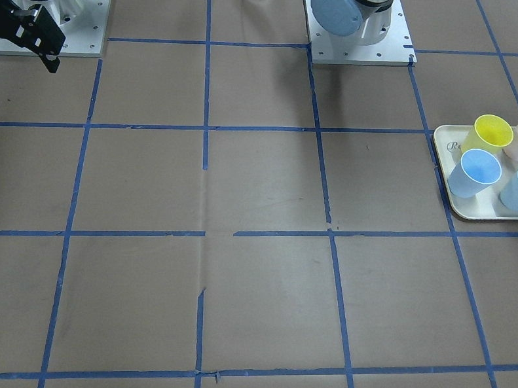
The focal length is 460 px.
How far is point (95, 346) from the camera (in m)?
0.75
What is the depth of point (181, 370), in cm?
73.5
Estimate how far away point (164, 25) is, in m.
1.11
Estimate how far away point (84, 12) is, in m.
1.09
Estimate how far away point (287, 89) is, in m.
1.03
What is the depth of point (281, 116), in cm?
99.3
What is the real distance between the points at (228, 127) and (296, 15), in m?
0.38
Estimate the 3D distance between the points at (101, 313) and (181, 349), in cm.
14.9
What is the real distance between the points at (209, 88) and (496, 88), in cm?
66.6
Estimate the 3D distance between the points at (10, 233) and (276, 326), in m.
0.51
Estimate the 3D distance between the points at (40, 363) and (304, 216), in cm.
51.4
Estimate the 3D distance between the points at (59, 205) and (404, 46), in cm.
85.3
